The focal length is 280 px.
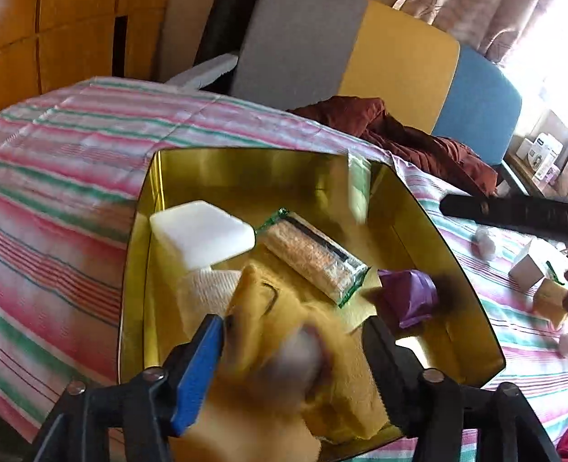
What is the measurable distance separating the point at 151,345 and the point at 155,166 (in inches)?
6.55

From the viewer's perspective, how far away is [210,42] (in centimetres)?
89.1

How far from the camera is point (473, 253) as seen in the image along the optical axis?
348mm

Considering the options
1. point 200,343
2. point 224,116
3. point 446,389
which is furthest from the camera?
point 224,116

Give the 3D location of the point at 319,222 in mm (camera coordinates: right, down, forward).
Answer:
(39, -10, 306)

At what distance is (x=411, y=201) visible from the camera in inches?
11.59

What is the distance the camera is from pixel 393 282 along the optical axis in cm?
23.9

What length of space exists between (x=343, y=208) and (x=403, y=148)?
35.0cm

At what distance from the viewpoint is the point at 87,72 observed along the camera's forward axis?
691 millimetres

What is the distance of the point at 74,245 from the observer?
215 millimetres

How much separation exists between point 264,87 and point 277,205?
0.78m

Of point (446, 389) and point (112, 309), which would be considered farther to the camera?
point (112, 309)

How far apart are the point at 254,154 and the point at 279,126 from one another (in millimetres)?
187

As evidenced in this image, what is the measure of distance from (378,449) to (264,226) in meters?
0.21

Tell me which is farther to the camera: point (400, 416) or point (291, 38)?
point (291, 38)

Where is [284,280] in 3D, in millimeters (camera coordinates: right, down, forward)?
(0, 43, 242)

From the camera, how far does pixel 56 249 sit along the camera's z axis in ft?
0.67

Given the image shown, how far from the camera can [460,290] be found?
0.23 m

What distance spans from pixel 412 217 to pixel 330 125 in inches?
13.87

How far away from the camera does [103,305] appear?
18.6 cm

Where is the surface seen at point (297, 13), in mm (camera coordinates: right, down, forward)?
(41, -766, 763)

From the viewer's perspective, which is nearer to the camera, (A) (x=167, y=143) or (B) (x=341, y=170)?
(B) (x=341, y=170)

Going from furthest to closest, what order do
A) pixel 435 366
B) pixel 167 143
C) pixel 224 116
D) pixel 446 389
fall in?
pixel 224 116
pixel 167 143
pixel 435 366
pixel 446 389
